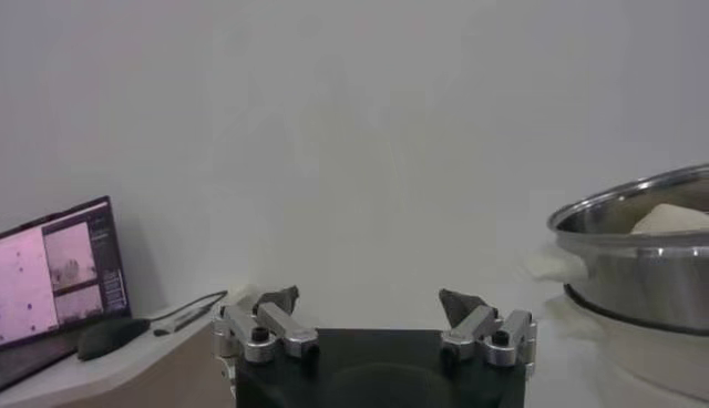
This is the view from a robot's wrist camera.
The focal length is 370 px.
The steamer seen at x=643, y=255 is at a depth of 26.4 cm.
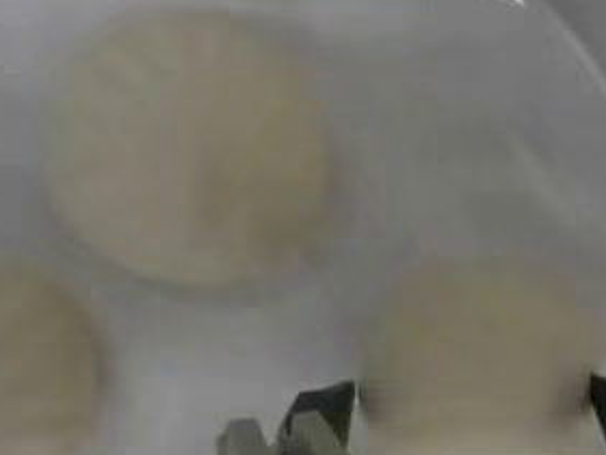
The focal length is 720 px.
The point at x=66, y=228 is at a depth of 25.5 cm.
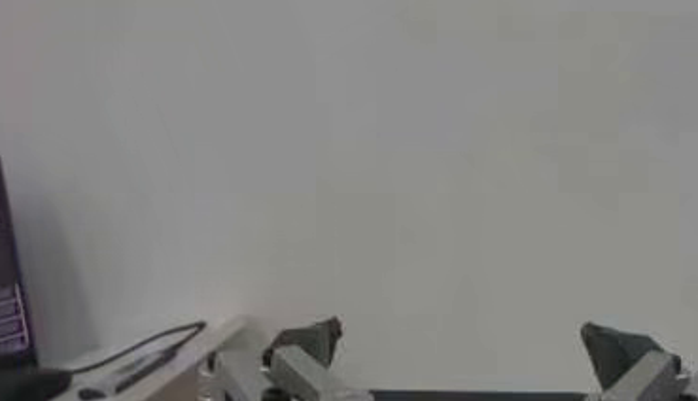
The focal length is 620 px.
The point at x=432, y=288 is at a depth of 69.7 cm.
